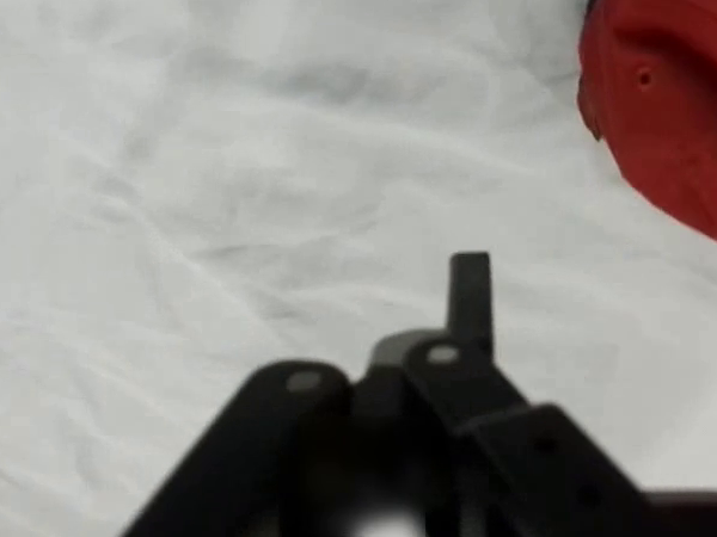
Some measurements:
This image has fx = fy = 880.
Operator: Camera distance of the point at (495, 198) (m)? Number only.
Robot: 0.40
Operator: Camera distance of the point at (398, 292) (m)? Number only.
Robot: 0.45
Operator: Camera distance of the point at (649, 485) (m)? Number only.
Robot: 0.51
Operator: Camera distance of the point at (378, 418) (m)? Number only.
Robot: 0.12
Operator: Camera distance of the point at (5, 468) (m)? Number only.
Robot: 0.67
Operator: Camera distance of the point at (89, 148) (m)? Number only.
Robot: 0.44
